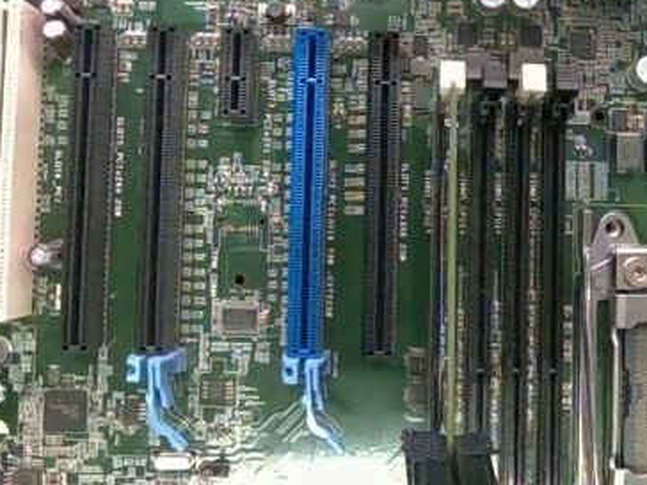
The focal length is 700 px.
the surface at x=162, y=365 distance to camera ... 7.8 inches
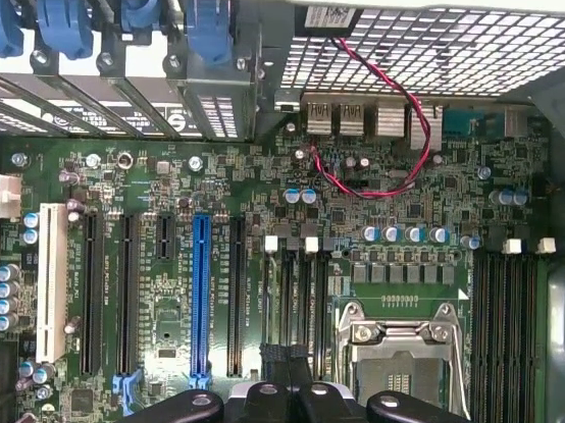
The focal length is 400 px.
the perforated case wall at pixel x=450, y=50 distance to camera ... 5.9 inches
